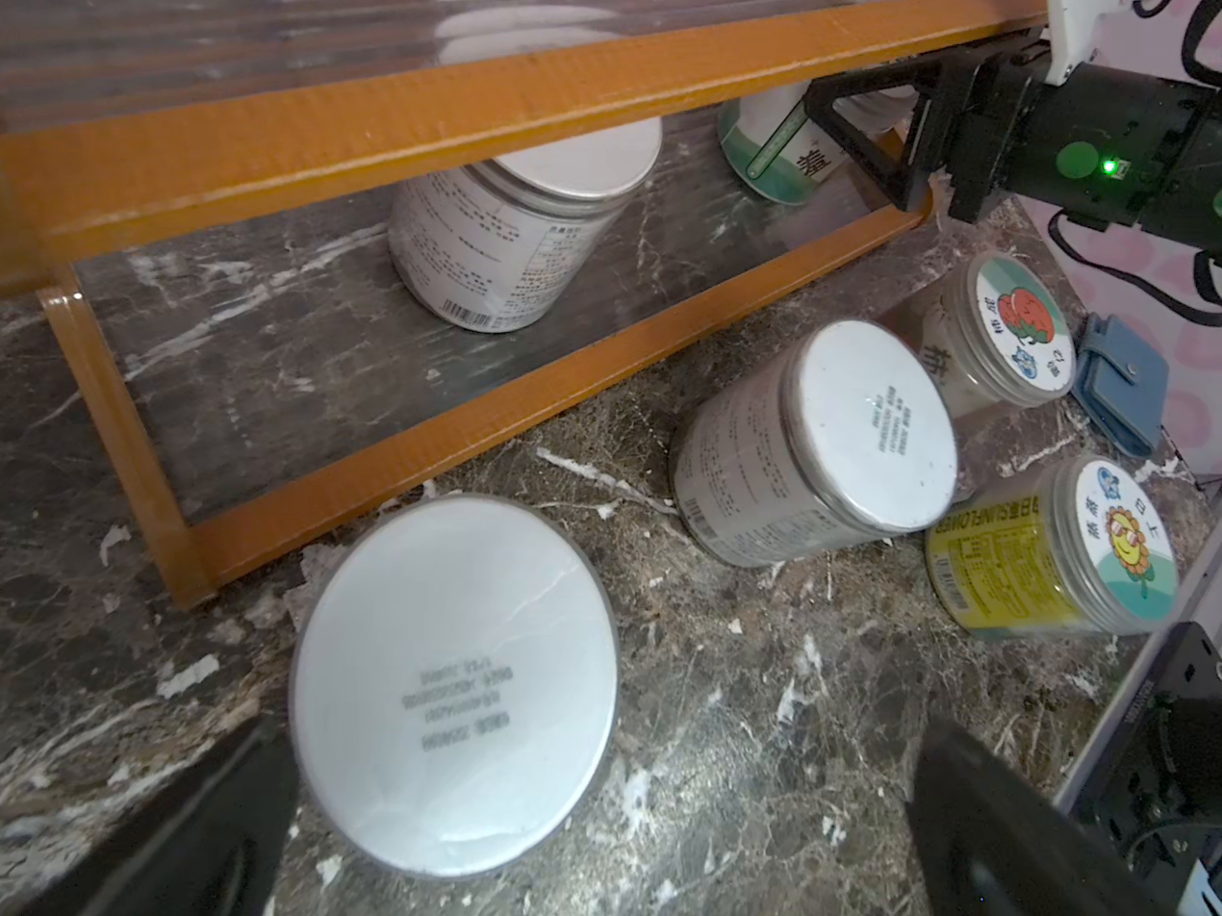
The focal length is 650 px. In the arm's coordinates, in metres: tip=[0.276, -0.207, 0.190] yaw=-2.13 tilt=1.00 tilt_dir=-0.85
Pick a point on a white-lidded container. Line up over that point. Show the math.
White-lidded container: pixel (455, 665)
Spot straight below the gripper: (470, 743)
Error right in the image: about -0.006 m
Error up in the image: about 0.017 m
Image right, in the arm's axes = (cos(yaw), sin(yaw)) = (cos(-2.13), sin(-2.13)) = (-0.531, -0.848)
Image up, in the arm's axes = (-sin(yaw), cos(yaw)) = (0.848, -0.531)
Move = error right * image right + error up * image up = -0.006 * (-0.531, -0.848) + 0.017 * (0.848, -0.531) = (0.018, -0.004) m
Goal = tip + move = (0.276, -0.207) + (0.018, -0.004) = (0.294, -0.211) m
Length of the move = sqrt(0.018^2 + (-0.004)^2) = 0.018 m
Lined up before the move (within 0.02 m)? 0.018 < 0.02, so yes
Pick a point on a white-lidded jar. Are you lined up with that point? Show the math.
White-lidded jar: pixel (814, 456)
Spot straight below the gripper: (470, 743)
Error right in the image: about 0.124 m
Error up in the image: about 0.088 m
Image right, in the arm's axes = (cos(yaw), sin(yaw)) = (cos(-2.13), sin(-2.13)) = (-0.531, -0.848)
Image up, in the arm's axes = (-sin(yaw), cos(yaw)) = (0.848, -0.531)
Move = error right * image right + error up * image up = 0.124 * (-0.531, -0.848) + 0.088 * (0.848, -0.531) = (0.009, -0.152) m
Goal = tip + move = (0.276, -0.207) + (0.009, -0.152) = (0.285, -0.359) m
Length of the move = sqrt(0.009^2 + (-0.152)^2) = 0.152 m
Lined up (within 0.02 m)? 0.152 >= 0.02, so no
